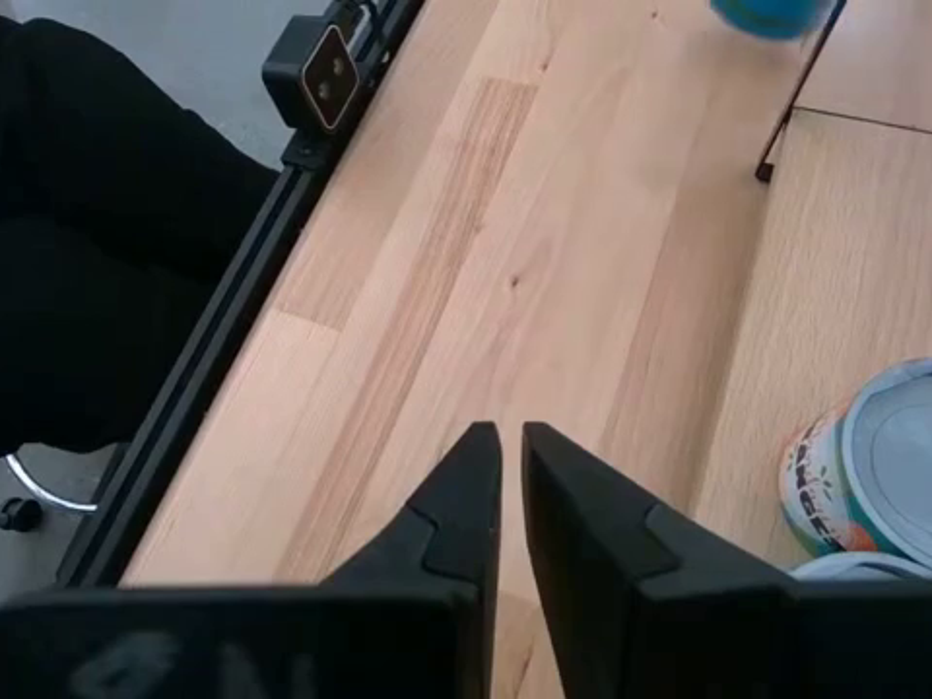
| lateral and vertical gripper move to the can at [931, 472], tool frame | right 12.7 centimeters / down 4.2 centimeters |
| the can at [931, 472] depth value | 18.1 centimeters |
